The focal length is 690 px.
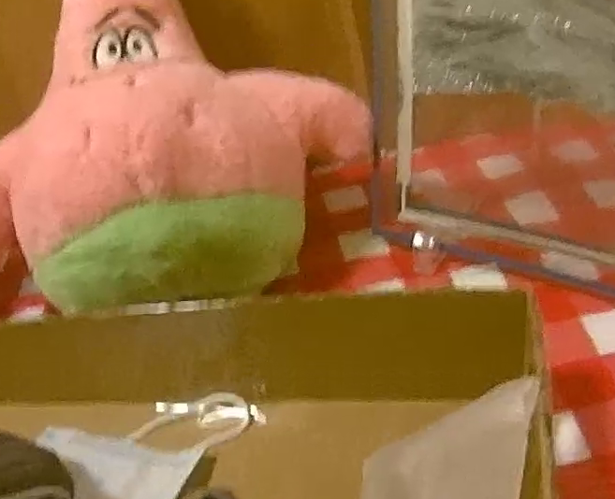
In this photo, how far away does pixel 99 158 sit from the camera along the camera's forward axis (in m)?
0.329

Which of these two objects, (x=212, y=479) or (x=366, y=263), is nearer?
(x=212, y=479)

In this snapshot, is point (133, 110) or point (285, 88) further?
point (285, 88)

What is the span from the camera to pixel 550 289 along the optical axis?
365 millimetres

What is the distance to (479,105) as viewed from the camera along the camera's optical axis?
1.163 ft

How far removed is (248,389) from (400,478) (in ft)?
0.352

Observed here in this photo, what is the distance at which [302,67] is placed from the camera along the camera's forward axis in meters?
0.472

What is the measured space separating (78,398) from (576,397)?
0.251 m

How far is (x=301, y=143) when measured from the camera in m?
0.379

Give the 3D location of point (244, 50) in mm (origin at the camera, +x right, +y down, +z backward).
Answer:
(-38, -136, -460)

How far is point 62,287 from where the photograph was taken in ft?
1.173

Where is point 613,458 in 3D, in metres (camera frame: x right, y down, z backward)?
(0.135, 0.082, -0.272)

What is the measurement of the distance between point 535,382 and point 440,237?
0.175m

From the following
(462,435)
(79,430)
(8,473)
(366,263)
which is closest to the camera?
(462,435)

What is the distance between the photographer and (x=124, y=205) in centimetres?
33.2

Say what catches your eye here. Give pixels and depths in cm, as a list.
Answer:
- pink plush (155, 153): 32.8 cm
- face mask (137, 471): 29.7 cm

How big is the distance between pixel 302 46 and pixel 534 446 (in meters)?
0.331

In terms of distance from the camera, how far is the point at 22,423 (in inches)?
13.70
